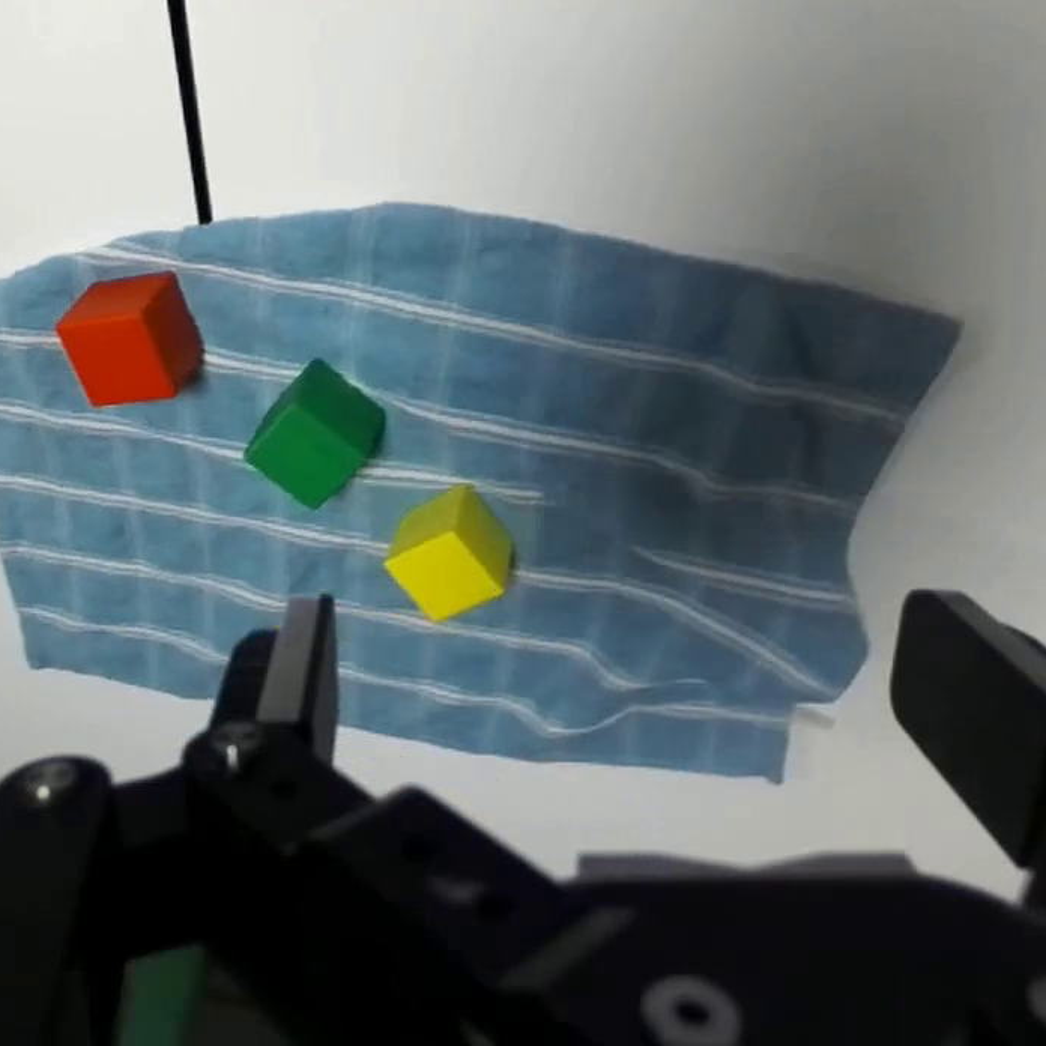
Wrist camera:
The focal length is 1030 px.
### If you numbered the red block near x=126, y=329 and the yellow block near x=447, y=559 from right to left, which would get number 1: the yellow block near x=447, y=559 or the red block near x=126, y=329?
The yellow block.

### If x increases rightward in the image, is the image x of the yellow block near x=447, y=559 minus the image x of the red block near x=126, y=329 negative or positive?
Positive.

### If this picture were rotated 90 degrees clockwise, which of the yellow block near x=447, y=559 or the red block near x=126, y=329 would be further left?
The yellow block.

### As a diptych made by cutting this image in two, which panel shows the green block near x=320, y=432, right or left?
Left.

